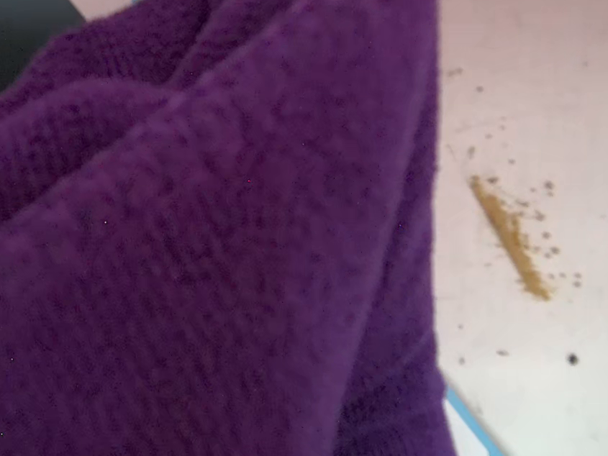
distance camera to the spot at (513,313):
5.7 inches
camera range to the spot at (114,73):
2.7 inches
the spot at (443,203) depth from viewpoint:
5.1 inches
